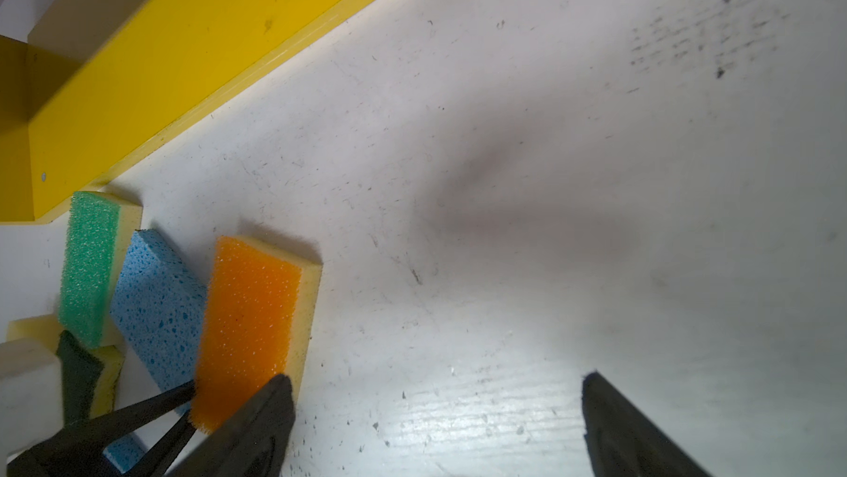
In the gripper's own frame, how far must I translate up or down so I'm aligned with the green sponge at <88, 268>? Down: 7.6 cm
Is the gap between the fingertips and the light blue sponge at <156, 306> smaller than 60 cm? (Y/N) Y
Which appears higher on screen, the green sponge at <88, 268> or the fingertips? The green sponge at <88, 268>
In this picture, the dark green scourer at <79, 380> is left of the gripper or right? Left
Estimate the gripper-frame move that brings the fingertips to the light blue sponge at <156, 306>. Left: 20.7 cm, down: 7.9 cm, forward: 12.0 cm
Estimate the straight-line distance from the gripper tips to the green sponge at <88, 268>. ~34.3 cm
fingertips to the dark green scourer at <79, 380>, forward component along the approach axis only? ~11.7 cm
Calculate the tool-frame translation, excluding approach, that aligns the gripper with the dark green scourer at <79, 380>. Left: 29.8 cm, down: 15.2 cm
